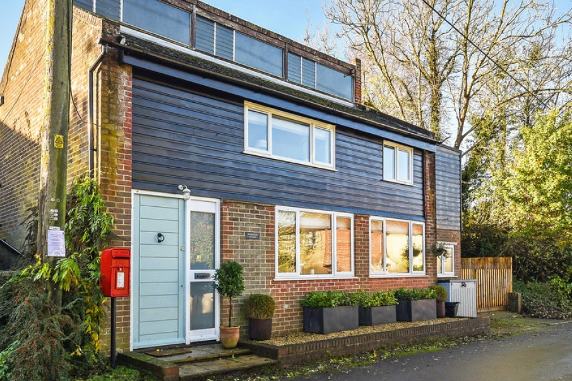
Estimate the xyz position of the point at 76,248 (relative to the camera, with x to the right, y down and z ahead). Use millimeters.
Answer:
(-3110, 858, 7905)

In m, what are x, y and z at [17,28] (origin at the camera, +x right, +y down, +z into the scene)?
(-6.14, -3.72, 12.23)

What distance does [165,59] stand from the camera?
28.9ft

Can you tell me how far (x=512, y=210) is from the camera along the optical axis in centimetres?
2173

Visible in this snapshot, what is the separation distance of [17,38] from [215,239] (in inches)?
275

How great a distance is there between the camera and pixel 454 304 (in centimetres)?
1448

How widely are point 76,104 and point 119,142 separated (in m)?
1.35

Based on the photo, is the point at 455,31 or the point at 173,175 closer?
the point at 173,175

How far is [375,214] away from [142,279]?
691cm

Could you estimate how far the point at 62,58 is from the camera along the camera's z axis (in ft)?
22.6

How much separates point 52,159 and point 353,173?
309 inches

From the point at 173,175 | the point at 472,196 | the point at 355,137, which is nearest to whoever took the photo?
the point at 173,175

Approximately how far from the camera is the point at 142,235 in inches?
338

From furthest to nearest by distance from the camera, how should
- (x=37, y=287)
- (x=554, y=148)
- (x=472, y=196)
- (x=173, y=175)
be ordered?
(x=472, y=196) → (x=554, y=148) → (x=173, y=175) → (x=37, y=287)

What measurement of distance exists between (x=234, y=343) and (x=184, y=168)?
309 cm

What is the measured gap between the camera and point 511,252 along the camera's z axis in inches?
811

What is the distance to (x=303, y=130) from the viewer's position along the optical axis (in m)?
12.0

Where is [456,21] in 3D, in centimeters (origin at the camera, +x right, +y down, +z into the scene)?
(781, -776, 2524)

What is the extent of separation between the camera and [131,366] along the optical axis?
7.57 m

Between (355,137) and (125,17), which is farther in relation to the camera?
(355,137)

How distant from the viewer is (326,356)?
9374mm

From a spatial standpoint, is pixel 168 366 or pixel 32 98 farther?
pixel 32 98

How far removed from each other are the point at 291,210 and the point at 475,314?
8726 mm
